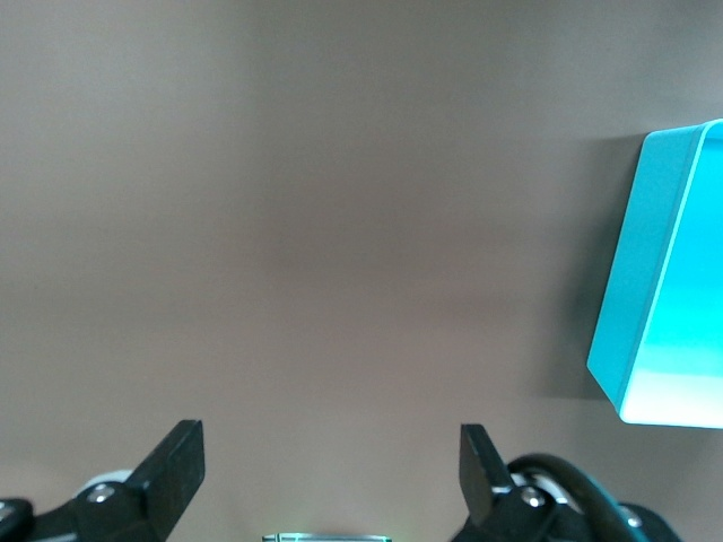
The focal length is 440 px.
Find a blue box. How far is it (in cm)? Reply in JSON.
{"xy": [656, 350], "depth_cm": 56.5}
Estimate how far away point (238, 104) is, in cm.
47.3
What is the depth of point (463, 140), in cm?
48.5
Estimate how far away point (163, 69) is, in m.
0.462
